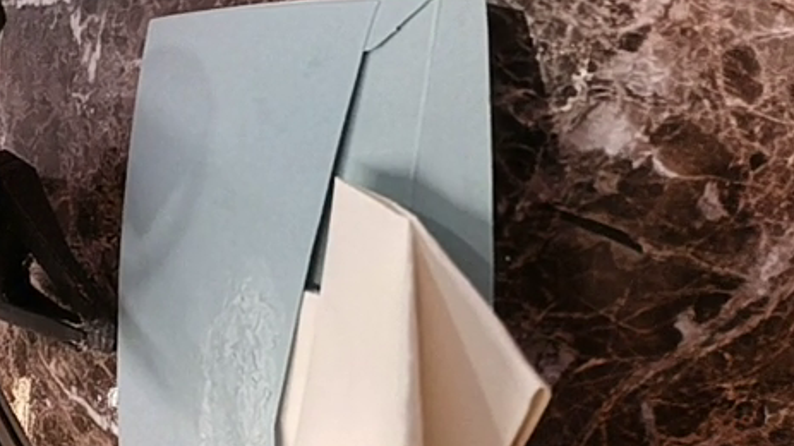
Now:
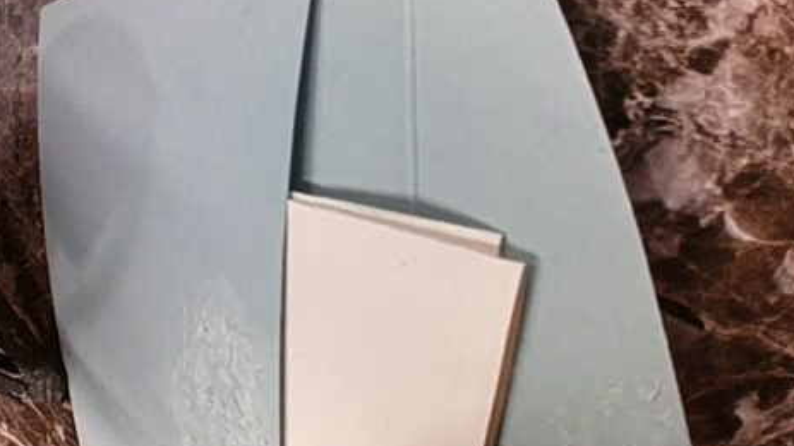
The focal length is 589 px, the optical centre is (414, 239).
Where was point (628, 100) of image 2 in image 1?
[575, 76]
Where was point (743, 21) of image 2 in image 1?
[660, 10]
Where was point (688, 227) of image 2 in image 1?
[624, 168]
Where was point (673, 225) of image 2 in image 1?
[612, 168]
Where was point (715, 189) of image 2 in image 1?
[644, 138]
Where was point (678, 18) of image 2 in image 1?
[611, 12]
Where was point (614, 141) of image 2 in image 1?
[565, 107]
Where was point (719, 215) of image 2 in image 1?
[648, 158]
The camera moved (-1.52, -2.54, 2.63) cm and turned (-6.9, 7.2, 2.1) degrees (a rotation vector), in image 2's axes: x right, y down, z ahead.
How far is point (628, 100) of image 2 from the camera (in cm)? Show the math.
Same point in image 1: (575, 76)
Lens distortion: too large to triangulate
Estimated depth ~ 8.1 cm
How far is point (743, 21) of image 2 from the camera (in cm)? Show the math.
Same point in image 1: (660, 10)
Lens distortion: too large to triangulate
Estimated depth ~ 7.3 cm
